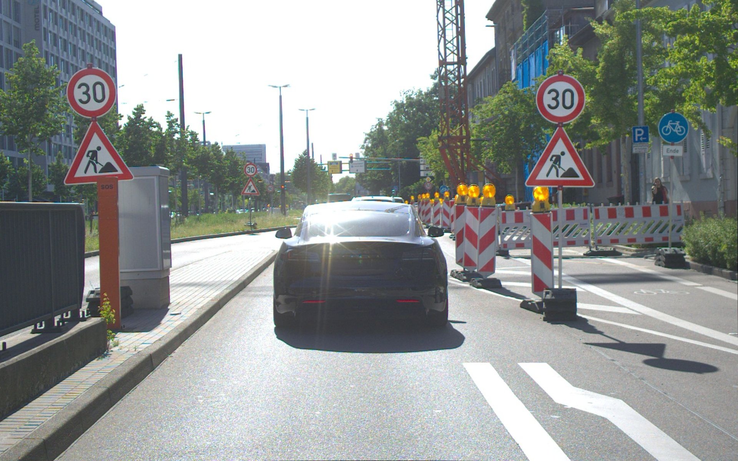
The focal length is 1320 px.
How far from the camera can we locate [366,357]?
12.4 m

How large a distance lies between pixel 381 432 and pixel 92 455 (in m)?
1.92

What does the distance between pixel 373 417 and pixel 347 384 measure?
161cm

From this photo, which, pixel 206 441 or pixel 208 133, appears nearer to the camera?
pixel 206 441

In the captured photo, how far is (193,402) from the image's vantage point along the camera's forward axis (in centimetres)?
977

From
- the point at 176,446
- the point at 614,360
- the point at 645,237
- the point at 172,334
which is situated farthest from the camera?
the point at 645,237

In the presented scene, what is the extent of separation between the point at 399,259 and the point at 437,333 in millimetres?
1035

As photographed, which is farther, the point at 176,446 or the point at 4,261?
the point at 4,261

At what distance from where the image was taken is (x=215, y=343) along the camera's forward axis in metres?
13.6

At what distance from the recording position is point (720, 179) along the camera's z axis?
4094 cm

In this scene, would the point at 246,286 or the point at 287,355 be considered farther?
the point at 246,286

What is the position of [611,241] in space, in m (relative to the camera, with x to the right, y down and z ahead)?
(5.57, 0.36, 29.95)

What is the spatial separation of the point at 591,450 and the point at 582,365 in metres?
3.95

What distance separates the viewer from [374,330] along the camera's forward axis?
14.9m

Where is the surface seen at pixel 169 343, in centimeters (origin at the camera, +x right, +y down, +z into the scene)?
(-187, 111, 1249)

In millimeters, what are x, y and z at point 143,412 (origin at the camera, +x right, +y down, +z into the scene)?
(-1584, 1318, 9373)

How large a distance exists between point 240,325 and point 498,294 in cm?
570

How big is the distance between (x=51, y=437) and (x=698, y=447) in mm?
3910

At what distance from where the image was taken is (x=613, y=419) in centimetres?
919

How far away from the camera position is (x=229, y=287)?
19676mm

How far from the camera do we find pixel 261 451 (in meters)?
7.99

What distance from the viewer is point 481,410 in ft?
31.4

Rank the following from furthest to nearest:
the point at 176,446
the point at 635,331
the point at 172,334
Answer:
the point at 635,331 → the point at 172,334 → the point at 176,446
